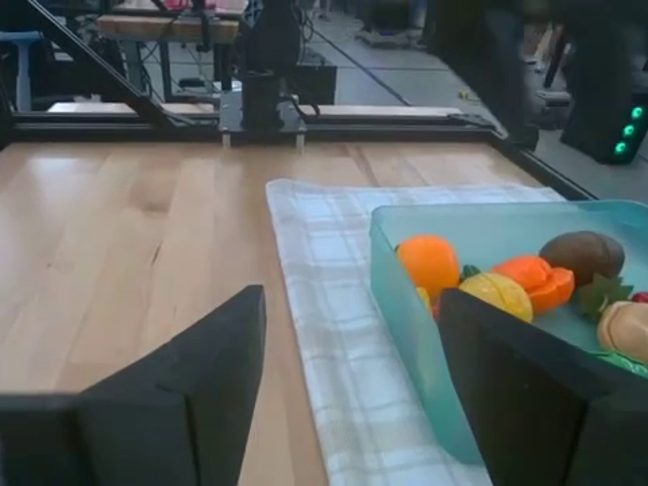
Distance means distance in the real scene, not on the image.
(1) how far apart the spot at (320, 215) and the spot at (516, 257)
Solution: 19.3 centimeters
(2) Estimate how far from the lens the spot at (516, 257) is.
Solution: 39.3 centimeters
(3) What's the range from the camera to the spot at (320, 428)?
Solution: 25.8 centimeters
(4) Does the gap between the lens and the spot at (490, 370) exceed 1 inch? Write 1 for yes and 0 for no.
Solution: 1
